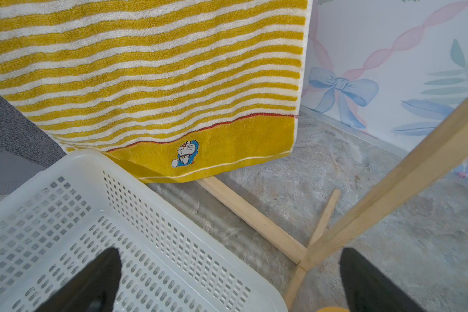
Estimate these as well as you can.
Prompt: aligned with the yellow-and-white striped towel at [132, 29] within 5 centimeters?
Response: No

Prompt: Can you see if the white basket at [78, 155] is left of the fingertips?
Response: Yes

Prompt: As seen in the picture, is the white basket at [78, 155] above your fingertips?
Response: Yes

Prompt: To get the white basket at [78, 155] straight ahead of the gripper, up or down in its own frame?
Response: Down

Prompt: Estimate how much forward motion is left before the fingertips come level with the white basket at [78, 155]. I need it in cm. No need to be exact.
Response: About 21 centimeters

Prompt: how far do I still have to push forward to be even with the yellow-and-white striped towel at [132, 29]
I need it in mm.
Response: About 175 millimeters

